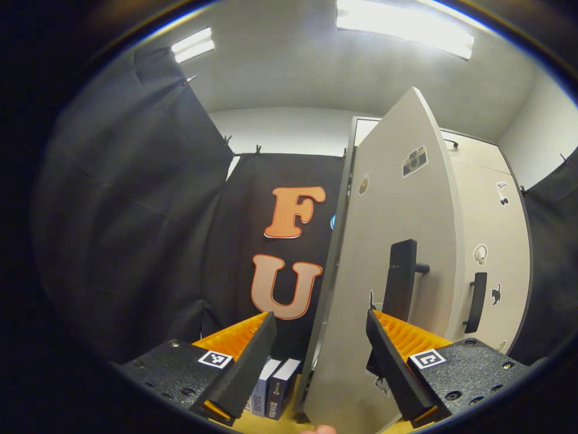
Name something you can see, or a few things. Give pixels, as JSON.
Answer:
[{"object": "black cloth wall", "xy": [138, 241]}]

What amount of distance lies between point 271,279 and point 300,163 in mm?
729

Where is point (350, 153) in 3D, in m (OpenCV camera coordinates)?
(0.151, -0.185, 0.447)

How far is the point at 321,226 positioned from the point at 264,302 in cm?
48.4

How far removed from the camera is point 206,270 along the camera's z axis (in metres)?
0.868

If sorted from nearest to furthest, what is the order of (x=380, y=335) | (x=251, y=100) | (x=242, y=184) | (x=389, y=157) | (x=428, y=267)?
(x=380, y=335) < (x=428, y=267) < (x=389, y=157) < (x=242, y=184) < (x=251, y=100)

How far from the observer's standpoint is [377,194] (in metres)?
0.299

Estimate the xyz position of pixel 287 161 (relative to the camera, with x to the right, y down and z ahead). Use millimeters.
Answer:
(-18, -375, 1106)

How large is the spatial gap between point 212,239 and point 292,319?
0.590 meters

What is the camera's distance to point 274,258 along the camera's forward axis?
85.9 cm

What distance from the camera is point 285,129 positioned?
1.444m

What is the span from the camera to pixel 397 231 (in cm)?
22.0

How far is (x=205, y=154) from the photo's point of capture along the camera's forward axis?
90.9 cm

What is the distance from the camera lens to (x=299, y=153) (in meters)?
1.256

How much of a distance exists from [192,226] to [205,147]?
0.456m

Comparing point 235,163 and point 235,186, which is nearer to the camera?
point 235,186

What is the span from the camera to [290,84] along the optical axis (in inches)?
58.28

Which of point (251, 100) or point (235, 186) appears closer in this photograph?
point (235, 186)
